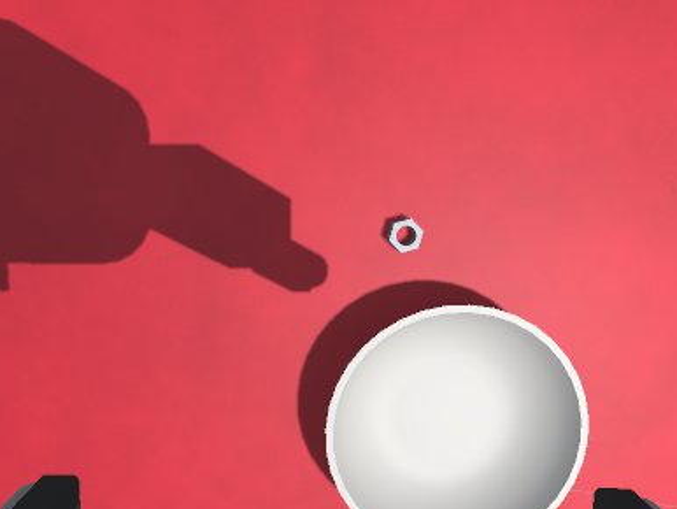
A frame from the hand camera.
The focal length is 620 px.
Query: Please report the distance between the lens and the spot at column 62, row 216.
Result: Roughly 255 mm from the viewpoint.
Query: Depth to the nut located at column 414, row 237, please.
Result: About 265 mm from the camera.
Query: Distance between the spot at column 20, row 57 and the bowl located at column 456, row 430 please
Result: Around 244 mm.
Query: Find the distance between the bowl located at column 456, row 430 and the camera.
Result: It's 275 mm away.
Query: Quick one: depth of the spot at column 20, row 57?
Result: Roughly 248 mm.
Query: Need depth of the spot at column 611, row 62 from the camera.
Result: I'd estimate 270 mm.
Query: Let me know the depth of the spot at column 327, row 279.
Result: Estimated at 268 mm.
